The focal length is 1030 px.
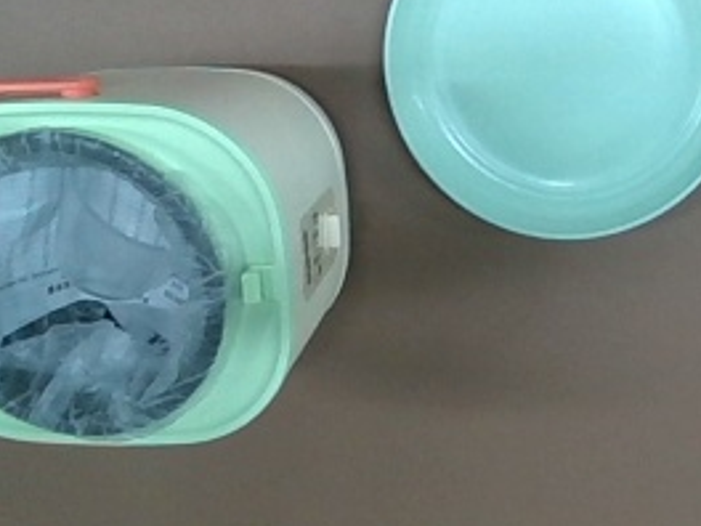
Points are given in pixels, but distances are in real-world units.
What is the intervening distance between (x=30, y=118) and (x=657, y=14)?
12.43 inches

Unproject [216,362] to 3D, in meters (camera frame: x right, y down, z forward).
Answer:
(-0.055, 0.042, 0.469)

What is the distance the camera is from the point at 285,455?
2.253ft

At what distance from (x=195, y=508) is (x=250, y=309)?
29.1cm

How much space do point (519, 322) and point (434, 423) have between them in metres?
0.088

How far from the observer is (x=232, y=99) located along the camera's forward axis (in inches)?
19.69

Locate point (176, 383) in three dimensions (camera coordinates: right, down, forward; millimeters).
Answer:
(-74, 52, 480)

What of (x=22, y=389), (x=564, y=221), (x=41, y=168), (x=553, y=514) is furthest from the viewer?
(x=553, y=514)

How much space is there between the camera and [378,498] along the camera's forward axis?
68.0 cm

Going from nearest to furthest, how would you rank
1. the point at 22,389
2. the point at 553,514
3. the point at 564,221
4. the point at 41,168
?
1. the point at 41,168
2. the point at 22,389
3. the point at 564,221
4. the point at 553,514

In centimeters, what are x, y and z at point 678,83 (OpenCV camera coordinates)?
(18.1, -9.9, 54.2)

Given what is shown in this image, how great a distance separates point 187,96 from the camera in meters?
0.482

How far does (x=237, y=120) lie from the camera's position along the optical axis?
475mm

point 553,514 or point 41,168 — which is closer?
point 41,168

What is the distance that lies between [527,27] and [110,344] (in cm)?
26.8

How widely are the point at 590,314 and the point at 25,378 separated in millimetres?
305

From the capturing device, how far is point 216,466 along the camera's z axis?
70.0 cm

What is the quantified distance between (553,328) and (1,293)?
30.0 cm

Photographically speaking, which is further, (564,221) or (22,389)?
(564,221)

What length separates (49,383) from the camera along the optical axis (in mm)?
502

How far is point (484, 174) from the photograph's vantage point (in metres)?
0.584

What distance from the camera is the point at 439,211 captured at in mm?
609
